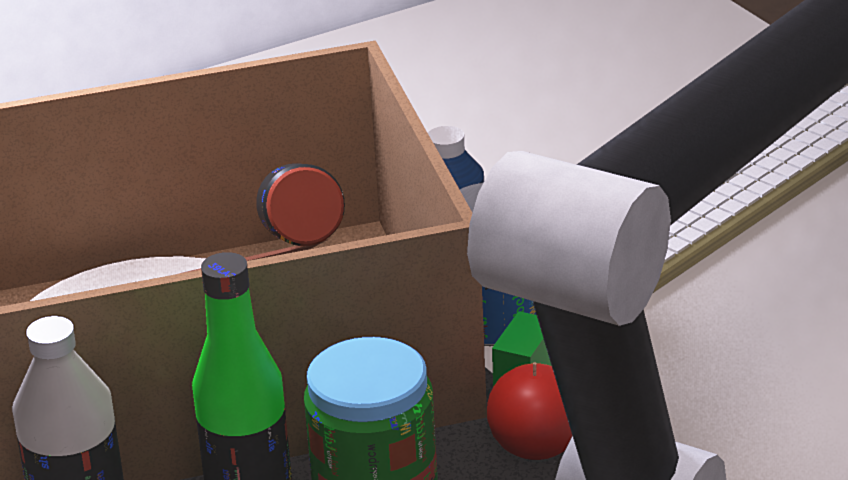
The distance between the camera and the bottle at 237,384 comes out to 1.50 meters.
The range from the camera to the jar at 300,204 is 1.71 meters.
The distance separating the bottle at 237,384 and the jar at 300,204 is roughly 0.24 meters.
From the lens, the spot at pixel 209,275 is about 1.47 meters away.
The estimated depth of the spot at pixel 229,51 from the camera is 2.22 meters.
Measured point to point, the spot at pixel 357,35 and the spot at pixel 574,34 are 0.21 meters apart.
